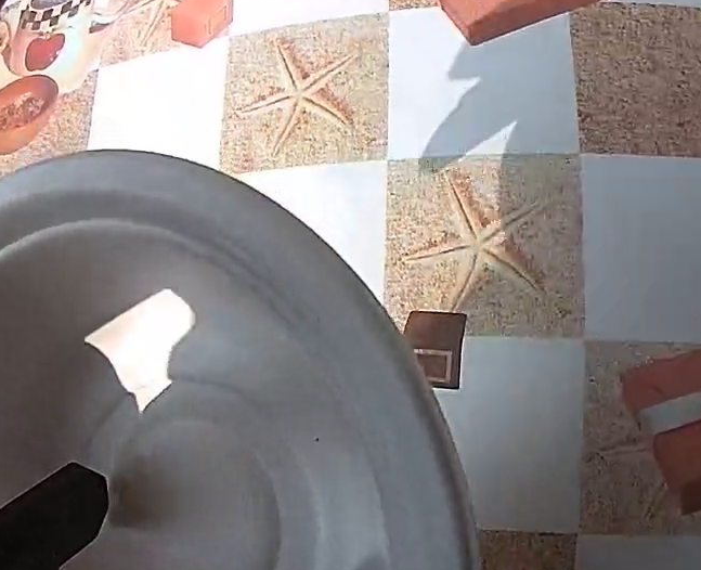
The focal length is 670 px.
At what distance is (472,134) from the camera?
0.195 m

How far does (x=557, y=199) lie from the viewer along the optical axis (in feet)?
0.609

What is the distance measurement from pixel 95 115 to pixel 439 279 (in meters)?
0.144

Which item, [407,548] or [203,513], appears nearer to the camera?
[407,548]

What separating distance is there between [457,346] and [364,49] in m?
0.100

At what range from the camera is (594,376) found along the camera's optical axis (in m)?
0.176

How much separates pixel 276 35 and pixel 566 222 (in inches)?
4.50

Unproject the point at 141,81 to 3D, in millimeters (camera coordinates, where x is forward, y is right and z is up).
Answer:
(232, -76, 77)

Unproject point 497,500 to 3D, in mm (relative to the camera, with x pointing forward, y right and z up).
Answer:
(179, 42, -60)

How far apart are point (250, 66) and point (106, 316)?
11.9 centimetres

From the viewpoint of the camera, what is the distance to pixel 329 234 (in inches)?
8.00

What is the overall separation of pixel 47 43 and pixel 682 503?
0.286m

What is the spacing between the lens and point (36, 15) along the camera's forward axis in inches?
10.03

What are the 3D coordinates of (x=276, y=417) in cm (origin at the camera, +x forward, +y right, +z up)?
(12.3, -1.4, -2.5)

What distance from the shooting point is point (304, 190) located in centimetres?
20.8

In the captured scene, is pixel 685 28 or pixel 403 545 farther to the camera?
pixel 685 28

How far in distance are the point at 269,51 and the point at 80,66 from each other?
8.2 centimetres

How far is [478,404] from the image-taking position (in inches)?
7.26

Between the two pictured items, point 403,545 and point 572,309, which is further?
point 572,309

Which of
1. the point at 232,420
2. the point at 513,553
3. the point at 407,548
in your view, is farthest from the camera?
the point at 513,553

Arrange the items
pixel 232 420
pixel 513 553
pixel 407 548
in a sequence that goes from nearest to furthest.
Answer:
pixel 407 548
pixel 232 420
pixel 513 553

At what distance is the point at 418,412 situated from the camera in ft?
0.279

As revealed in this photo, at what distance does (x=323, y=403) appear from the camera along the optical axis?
0.116 metres
